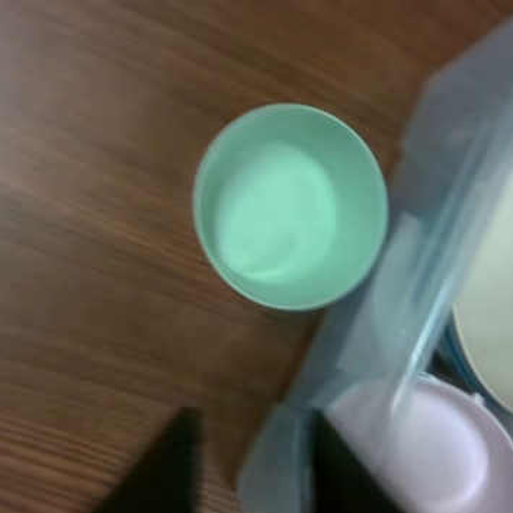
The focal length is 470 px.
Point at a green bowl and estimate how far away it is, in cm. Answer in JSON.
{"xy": [291, 189], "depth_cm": 32.3}
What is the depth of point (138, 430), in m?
0.298
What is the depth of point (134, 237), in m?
0.295
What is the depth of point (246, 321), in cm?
31.7
